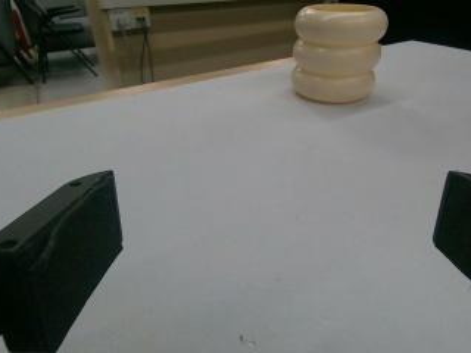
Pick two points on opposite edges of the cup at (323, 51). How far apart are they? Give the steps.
Physical span ≈ 9.8 cm
Edge pixels: (293, 50), (380, 55)
Span in pixels = √((380 - 293)² + (55 - 50)²) = 87 px
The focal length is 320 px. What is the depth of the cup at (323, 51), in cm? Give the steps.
Depth = focal length · physical span / span in pixels = 320 · 9.8 / 87 = 36.0 cm
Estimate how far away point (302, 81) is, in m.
0.384
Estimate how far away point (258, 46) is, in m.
1.739
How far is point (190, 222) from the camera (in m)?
0.211
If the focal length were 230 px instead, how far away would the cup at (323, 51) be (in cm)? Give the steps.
Depth = focal length · physical span / span in pixels = 230 · 9.8 / 87 = 25.9 cm
